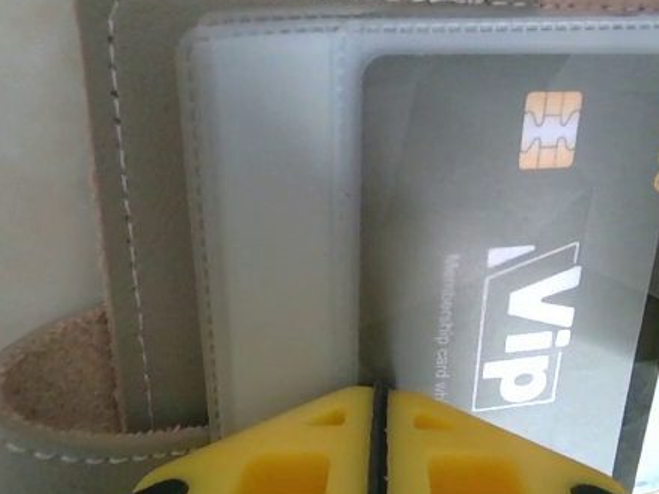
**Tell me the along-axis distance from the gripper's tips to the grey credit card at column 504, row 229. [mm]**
8 mm

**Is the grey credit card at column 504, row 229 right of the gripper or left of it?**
right

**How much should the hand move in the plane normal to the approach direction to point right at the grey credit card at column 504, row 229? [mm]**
right 19 mm, up 30 mm

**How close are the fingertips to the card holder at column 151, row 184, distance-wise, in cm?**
5.1 cm

